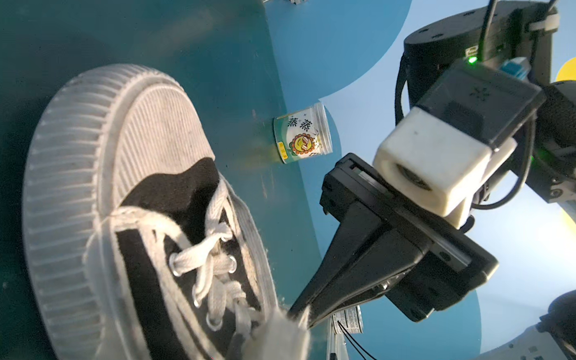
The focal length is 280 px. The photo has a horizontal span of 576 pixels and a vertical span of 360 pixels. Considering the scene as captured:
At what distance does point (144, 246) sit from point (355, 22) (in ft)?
2.177

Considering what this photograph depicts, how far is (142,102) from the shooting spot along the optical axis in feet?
0.309

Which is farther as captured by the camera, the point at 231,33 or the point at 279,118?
the point at 279,118

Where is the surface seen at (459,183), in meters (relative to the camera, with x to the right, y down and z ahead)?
(0.060, 0.001, 0.109)

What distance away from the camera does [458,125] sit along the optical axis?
0.117 metres

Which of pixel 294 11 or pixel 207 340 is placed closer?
pixel 207 340

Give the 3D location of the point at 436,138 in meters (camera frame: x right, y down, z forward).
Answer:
(0.056, -0.015, 0.116)

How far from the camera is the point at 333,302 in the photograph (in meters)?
0.160

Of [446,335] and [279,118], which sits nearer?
[279,118]

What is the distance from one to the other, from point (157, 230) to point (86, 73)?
58mm

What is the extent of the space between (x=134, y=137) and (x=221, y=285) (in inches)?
2.63

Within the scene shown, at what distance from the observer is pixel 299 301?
0.528 ft

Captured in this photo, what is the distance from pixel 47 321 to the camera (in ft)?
0.242

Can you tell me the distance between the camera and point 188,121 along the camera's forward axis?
0.122 meters

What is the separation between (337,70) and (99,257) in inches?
25.56

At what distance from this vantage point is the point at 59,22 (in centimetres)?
10.4

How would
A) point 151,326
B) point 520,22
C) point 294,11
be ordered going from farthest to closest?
point 294,11 > point 520,22 > point 151,326

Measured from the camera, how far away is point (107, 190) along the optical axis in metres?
0.076

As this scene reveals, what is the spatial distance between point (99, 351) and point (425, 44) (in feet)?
0.737

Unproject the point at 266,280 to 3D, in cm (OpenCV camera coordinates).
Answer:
(-1.2, 5.0, 14.8)

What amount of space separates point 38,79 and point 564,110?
0.279 m

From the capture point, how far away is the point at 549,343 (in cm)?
38.3

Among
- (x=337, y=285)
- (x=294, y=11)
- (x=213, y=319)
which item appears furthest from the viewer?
(x=294, y=11)
